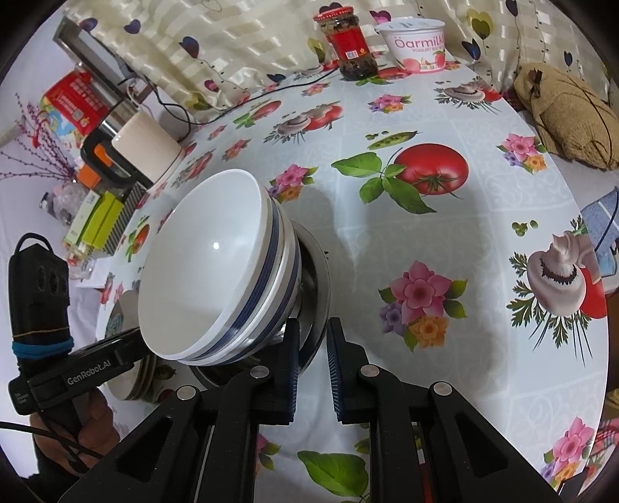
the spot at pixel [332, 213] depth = 7.8 inches
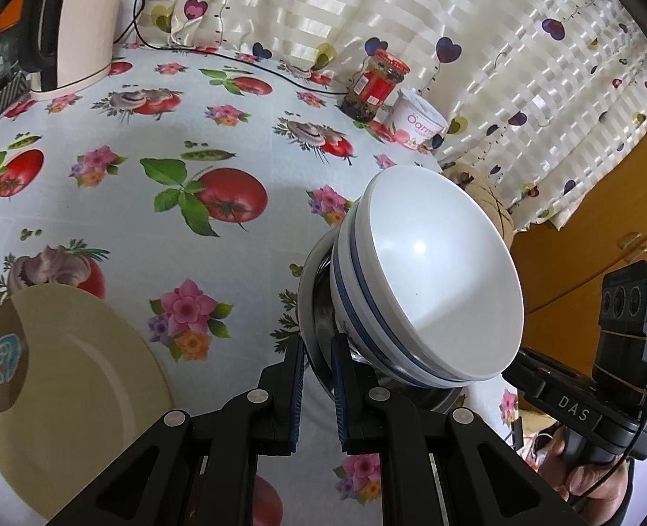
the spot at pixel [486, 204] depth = 24.0 inches
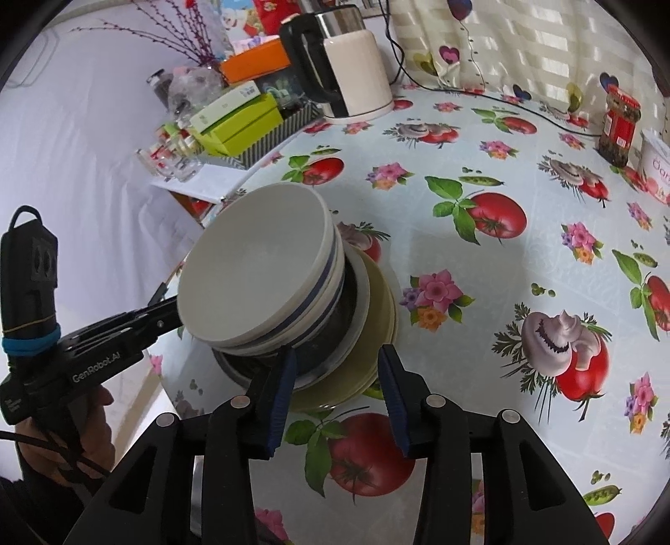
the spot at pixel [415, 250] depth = 9.1 inches
